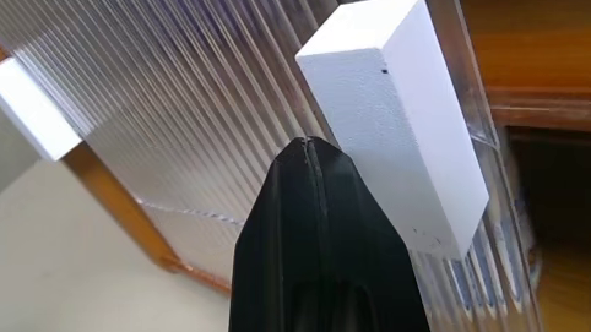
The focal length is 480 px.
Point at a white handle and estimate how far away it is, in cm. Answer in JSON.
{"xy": [397, 115], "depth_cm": 8.3}
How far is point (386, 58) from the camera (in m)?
0.080
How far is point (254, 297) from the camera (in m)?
0.069
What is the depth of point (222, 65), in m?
0.160
